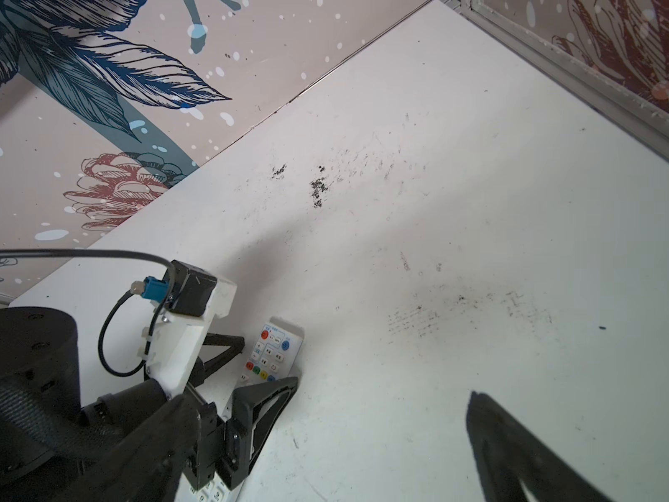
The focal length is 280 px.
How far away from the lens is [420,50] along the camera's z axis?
412 millimetres

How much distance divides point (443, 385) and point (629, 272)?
0.159 m

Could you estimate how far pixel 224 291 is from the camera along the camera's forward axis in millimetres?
225

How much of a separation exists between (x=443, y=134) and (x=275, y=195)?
238mm

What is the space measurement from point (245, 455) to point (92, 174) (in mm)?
602

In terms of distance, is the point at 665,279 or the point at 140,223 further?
the point at 140,223

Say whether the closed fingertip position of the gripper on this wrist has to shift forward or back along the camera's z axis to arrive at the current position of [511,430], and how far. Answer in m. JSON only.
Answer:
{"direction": "back", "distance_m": 0.019}

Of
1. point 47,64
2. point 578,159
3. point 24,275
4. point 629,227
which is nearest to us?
point 629,227

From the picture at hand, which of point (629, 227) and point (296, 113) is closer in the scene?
point (629, 227)

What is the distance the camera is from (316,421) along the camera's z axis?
0.264 meters

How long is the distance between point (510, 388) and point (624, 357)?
7.4 centimetres

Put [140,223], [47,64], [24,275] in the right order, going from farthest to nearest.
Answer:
[24,275] → [140,223] → [47,64]

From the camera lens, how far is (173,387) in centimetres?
20.9

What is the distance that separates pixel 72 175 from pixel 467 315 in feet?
2.354

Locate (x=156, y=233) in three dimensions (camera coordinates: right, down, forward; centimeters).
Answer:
(-33.3, -3.1, 52.2)

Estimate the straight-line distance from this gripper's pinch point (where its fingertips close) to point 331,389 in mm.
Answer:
189

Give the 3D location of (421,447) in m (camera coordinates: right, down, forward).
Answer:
(0.068, 0.144, 0.223)

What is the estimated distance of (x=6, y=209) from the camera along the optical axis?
1.820ft

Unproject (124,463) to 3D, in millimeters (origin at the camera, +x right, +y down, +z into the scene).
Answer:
(-49, 46, 65)

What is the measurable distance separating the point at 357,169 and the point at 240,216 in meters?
0.193

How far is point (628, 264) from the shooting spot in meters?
0.214

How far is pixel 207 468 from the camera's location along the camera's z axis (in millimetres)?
217

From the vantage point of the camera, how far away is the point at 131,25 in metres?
0.408

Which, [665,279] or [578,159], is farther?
[578,159]

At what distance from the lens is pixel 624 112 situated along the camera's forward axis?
298mm

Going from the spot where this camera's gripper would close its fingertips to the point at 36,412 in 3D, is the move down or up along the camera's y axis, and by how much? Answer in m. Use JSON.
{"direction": "down", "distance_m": 0.032}

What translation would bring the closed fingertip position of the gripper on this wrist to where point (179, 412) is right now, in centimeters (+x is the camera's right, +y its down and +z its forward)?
(-4.6, -0.3, -0.9)
